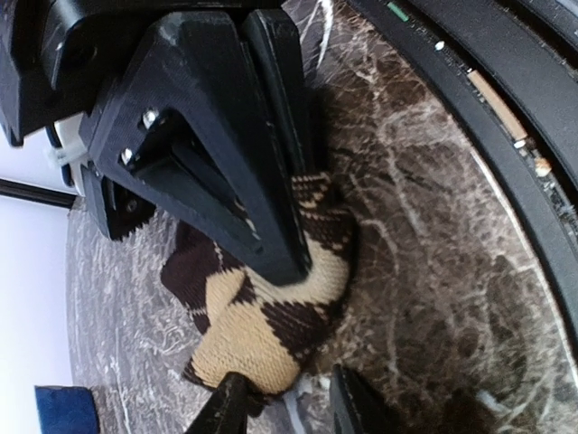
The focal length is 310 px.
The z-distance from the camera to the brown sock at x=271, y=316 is 3.7 inches.
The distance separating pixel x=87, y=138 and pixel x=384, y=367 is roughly 4.8 inches.
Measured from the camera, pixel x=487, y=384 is 2.5 inches away.
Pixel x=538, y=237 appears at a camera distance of 2.4 inches.
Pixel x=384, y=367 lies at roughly 3.4 inches from the camera.
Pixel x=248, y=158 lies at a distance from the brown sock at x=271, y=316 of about 2.0 inches.
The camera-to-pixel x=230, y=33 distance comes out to 2.5 inches.
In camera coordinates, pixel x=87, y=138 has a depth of 3.5 inches.
